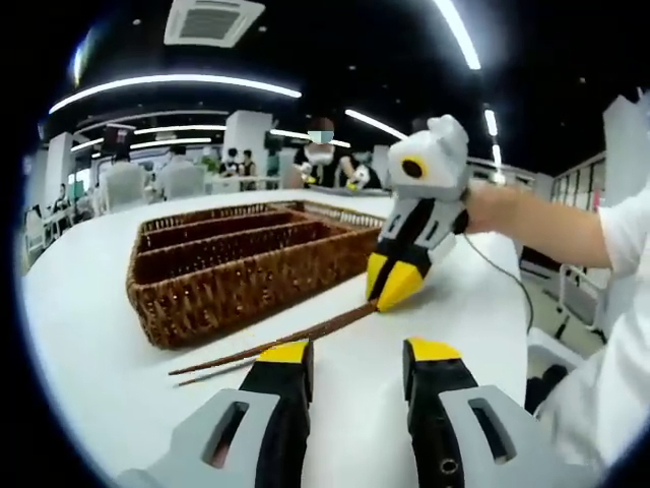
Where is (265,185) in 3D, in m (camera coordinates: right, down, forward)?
(-1.181, -0.940, 2.812)

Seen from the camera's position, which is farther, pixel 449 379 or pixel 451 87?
pixel 451 87

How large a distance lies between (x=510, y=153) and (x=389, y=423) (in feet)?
17.686

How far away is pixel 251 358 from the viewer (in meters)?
0.122

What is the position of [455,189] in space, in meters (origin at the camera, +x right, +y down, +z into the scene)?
(0.105, -0.060, 0.185)

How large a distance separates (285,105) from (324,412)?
461.8cm

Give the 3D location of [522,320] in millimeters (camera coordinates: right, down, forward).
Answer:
(199, 79, 176)

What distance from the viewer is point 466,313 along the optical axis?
0.636 feet

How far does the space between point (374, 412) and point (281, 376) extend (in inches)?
2.43

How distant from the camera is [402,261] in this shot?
0.198 m

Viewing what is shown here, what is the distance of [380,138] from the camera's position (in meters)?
4.117

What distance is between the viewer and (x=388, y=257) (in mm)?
211

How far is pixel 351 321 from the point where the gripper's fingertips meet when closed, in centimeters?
5.2

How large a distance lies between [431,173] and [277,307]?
0.189m

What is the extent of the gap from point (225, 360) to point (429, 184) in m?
0.228

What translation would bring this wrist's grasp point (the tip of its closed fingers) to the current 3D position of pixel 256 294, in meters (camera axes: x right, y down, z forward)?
(-0.071, -0.016, 0.034)

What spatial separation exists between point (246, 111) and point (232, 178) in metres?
1.991

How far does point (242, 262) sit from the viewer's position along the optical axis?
5.57 inches

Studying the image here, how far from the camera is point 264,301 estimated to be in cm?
16.7

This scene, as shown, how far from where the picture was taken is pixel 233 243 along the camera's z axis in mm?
214

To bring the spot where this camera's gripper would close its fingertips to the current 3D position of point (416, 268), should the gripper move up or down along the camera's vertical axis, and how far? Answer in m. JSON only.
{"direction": "up", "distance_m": 0.035}

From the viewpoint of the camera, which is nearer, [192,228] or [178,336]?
[178,336]

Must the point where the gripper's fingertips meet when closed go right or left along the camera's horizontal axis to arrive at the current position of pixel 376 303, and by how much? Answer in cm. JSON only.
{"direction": "right", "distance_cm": 2.8}

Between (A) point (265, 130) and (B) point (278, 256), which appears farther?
(A) point (265, 130)

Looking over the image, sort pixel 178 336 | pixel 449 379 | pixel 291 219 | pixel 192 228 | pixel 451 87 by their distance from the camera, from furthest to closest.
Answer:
1. pixel 451 87
2. pixel 291 219
3. pixel 192 228
4. pixel 178 336
5. pixel 449 379

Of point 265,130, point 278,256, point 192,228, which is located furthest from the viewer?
point 265,130

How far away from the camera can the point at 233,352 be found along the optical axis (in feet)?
0.402
